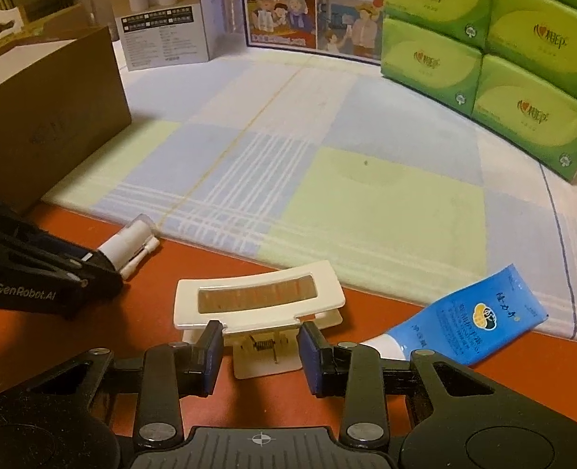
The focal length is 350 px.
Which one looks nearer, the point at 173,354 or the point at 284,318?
the point at 173,354

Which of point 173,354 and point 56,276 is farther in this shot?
point 56,276

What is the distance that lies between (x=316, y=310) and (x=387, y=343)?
38 mm

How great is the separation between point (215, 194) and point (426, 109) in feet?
0.829

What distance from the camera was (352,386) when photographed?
0.075 m

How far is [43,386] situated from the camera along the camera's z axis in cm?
6.3

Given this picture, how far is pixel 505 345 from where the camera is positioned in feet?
0.575

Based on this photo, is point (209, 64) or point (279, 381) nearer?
point (279, 381)

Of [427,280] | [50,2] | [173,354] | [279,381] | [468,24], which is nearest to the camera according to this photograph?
[173,354]

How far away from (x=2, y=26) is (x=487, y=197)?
1720mm

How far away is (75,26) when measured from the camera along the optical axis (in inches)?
35.87

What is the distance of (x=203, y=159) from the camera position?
29.8 cm

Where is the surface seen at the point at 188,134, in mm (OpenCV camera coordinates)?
(-96, -99, 329)

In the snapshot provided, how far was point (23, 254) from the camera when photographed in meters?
0.128

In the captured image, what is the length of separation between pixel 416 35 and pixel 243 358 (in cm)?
36.9

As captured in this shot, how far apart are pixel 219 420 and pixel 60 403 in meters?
0.117

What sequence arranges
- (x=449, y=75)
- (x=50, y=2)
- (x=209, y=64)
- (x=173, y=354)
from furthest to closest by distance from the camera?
1. (x=50, y=2)
2. (x=209, y=64)
3. (x=449, y=75)
4. (x=173, y=354)

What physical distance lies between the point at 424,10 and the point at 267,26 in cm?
24.5

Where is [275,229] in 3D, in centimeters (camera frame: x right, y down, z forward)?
(-0.9, -0.4, 24.1)

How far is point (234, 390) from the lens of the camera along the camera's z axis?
16.8cm

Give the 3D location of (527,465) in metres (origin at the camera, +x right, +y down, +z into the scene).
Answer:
(0.043, 0.039, 0.041)

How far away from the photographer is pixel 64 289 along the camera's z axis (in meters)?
0.147

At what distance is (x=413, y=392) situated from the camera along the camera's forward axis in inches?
3.28
